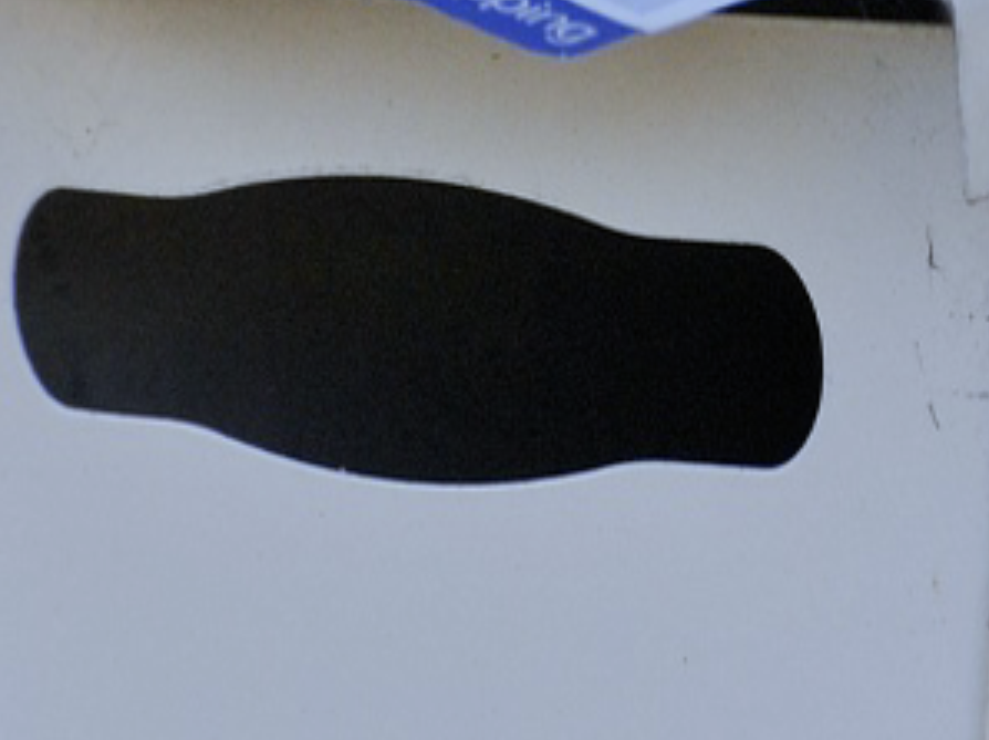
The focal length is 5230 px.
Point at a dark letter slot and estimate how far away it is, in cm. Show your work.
Pixel: (419, 330)
Opposite edges: (14, 290), (818, 370)
Span in the image = √((818 − 14)² + (370 − 290)²) = 808 px
True span ≈ 11.6 cm
Distance from the camera = focal length × true span / span in the image = 5230 × 11.6 / 808 = 75.1 cm
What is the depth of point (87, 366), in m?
0.764
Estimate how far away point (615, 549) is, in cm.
71.3
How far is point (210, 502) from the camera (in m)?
0.750
